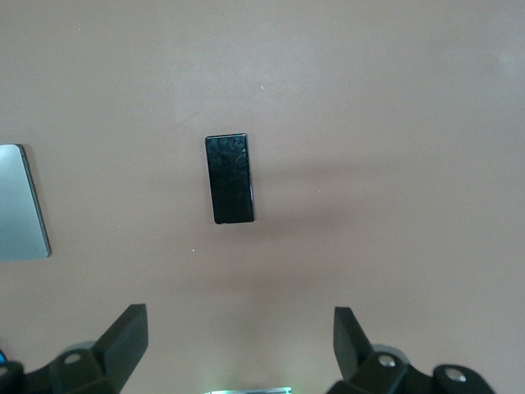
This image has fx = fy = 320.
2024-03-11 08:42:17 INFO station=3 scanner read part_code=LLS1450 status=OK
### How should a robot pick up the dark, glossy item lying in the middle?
Grip gently across its narrow sides

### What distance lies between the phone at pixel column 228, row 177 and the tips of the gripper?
41.2 centimetres

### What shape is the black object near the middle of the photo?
A thin rectangle

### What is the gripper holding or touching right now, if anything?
Nothing that can be seen

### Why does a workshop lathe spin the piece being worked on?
It spins the piece so that a cutting tool held against it can shape it evenly all the way round.

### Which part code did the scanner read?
The scanner read part code LLS1450.

